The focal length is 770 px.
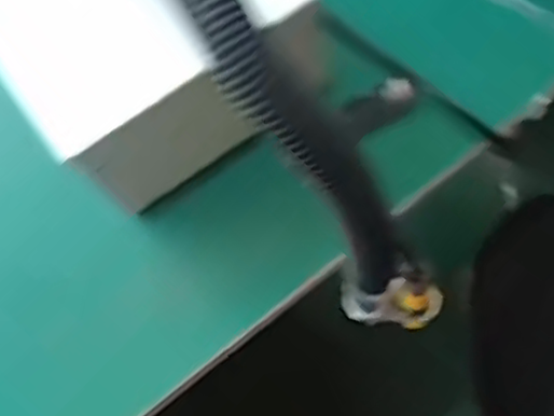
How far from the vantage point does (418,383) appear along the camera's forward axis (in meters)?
1.315

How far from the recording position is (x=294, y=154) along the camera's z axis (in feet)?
1.060

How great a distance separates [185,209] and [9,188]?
134 millimetres

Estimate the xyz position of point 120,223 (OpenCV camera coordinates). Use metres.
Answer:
(-0.122, 0.012, 0.621)

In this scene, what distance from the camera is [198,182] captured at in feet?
1.981

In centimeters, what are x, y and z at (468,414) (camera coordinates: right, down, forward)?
(33.2, 35.8, 130.3)

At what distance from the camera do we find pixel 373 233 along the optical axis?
367 mm

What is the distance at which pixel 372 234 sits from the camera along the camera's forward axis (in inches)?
14.44

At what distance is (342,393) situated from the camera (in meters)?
1.342

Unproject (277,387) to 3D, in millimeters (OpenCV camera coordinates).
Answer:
(3, 313, 1343)

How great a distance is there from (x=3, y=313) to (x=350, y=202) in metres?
0.363

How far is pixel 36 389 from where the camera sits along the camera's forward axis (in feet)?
1.986

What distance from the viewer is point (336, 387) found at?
52.78 inches

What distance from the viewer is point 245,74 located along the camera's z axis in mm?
313
